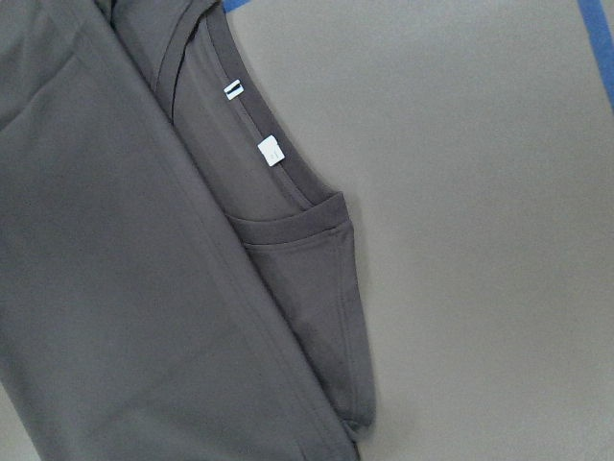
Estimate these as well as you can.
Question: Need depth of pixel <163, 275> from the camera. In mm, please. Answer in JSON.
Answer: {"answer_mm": 349}

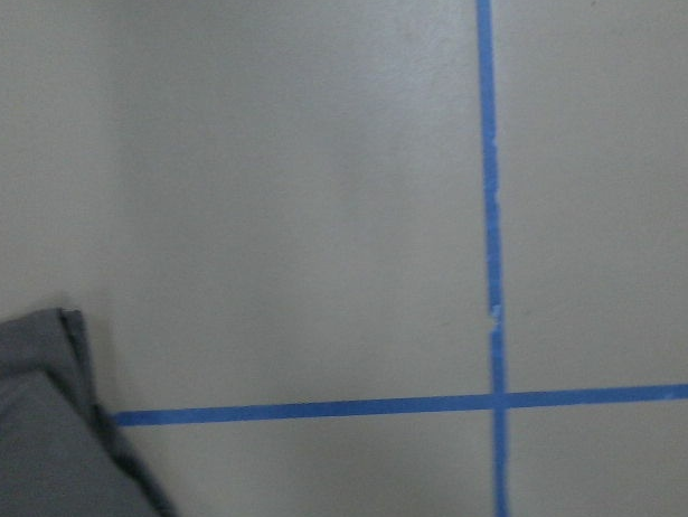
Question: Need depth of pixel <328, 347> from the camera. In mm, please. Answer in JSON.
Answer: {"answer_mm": 345}

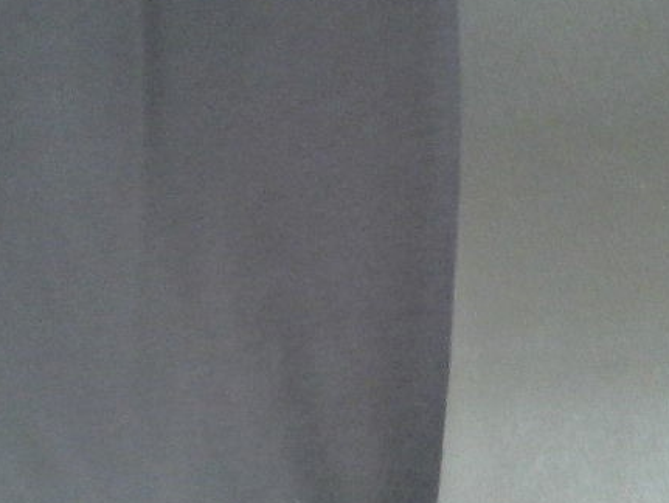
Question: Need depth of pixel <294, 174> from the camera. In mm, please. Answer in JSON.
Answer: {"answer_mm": 261}

